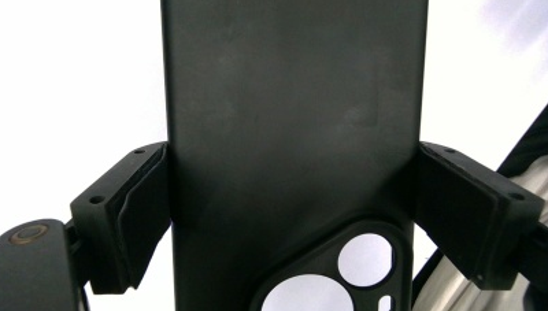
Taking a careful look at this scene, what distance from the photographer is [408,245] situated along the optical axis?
0.284 feet

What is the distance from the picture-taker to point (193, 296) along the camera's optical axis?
0.087 metres

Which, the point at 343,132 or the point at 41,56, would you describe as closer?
the point at 343,132

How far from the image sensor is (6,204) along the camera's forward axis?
6.97 inches

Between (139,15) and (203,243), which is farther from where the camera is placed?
(139,15)

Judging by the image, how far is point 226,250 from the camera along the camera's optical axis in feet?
0.277

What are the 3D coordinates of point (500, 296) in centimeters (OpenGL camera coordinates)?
(17.1, -10.7, -22.3)

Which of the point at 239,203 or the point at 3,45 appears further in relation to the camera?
the point at 3,45

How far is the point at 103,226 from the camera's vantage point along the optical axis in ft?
0.196

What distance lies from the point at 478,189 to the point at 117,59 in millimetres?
188

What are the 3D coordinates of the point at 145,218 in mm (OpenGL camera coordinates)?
(-31, -15, -72)

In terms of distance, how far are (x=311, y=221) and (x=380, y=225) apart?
0.019m

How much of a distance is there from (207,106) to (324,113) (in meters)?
0.031

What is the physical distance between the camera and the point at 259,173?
81 millimetres

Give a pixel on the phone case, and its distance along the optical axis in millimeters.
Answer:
[291,111], 79 millimeters

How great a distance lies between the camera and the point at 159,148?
8.3 centimetres

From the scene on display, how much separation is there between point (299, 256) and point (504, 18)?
0.684ft

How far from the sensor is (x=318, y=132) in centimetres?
8.0
